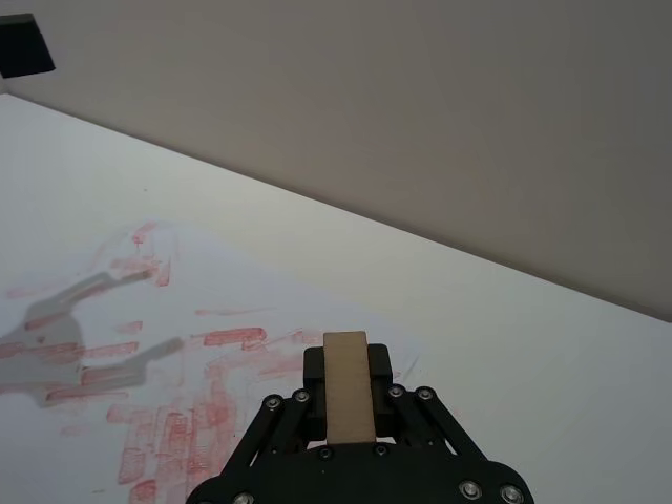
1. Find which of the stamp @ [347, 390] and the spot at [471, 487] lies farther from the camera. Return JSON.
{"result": "stamp @ [347, 390]"}
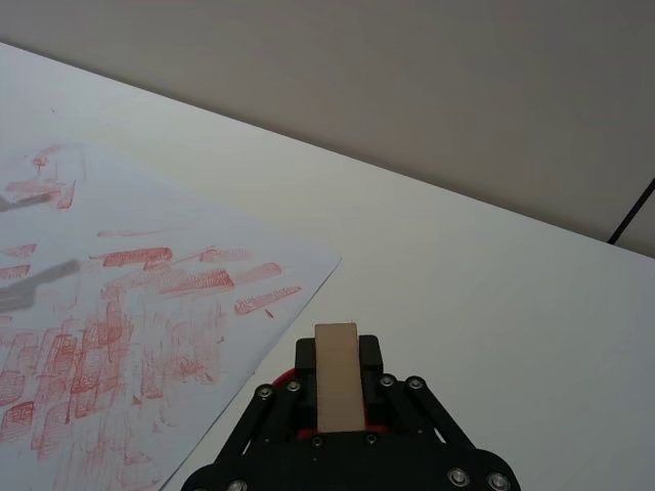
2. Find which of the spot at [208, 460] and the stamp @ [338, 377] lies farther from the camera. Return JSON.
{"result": "spot at [208, 460]"}
